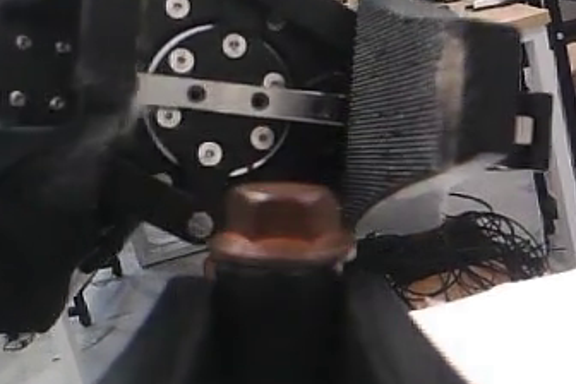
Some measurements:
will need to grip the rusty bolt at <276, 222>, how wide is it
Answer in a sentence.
The breadth of the rusty bolt at <276, 222> is about 16 mm.
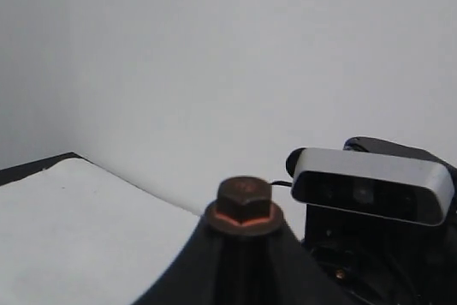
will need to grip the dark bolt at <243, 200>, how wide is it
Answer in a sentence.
The breadth of the dark bolt at <243, 200> is about 13 mm.
